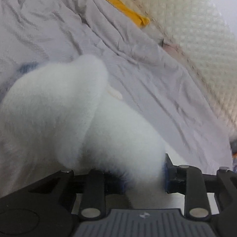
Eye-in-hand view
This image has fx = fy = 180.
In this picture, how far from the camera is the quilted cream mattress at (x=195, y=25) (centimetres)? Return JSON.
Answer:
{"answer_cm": 95.8}
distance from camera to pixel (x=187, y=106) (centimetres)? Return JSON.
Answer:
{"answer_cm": 91.4}
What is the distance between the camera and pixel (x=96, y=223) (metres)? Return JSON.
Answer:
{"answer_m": 0.058}
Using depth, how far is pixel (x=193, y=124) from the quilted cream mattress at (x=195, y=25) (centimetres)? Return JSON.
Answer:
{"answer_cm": 59.9}
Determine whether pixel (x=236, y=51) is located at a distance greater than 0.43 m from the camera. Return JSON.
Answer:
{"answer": true}
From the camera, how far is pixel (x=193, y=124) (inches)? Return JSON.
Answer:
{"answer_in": 36.1}
